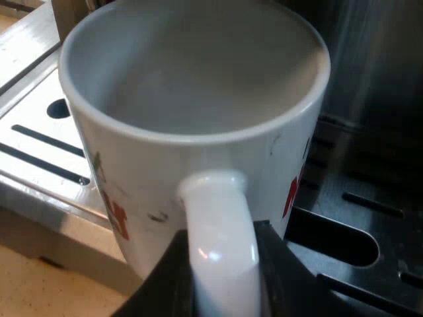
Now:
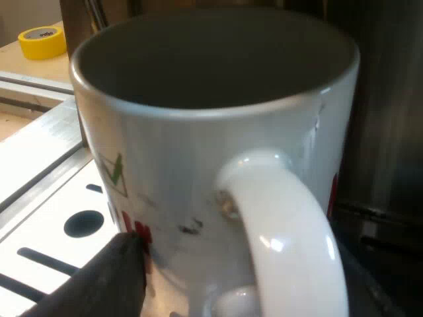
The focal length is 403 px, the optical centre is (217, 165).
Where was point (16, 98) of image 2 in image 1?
out of view
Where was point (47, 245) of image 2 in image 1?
[35, 123]
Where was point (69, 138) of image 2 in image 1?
[49, 38]
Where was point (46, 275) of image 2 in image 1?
[35, 144]
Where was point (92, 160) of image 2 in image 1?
hidden
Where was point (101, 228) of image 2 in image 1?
hidden
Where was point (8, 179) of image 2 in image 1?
[0, 73]
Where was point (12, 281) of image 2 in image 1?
[10, 147]
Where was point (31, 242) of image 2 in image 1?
[22, 121]
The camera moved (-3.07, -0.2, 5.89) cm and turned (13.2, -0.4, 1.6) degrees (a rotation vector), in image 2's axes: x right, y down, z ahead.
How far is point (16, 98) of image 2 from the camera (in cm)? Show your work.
Match in image 1: out of view, so can't triangulate
Depth by eye ~ 38.7 cm
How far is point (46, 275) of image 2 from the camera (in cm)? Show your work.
Match in image 1: (35, 144)
Lens distortion: small
Without the rotation = (35, 144) rotated by (-13.2, 0.4, -1.6) degrees = (36, 243)
Shift in y = 243 - 275 = -32 px
Pixels from centre = 243 - 165 = 78 px
Depth = (focal length * move down - pixels from centre * move ahead) / shift = (403 * (-0.2) - 78 * 5.89) / (-32) = (-80.6 - 459.42) / (-32) = -540.02 / (-32) = 16.9 cm
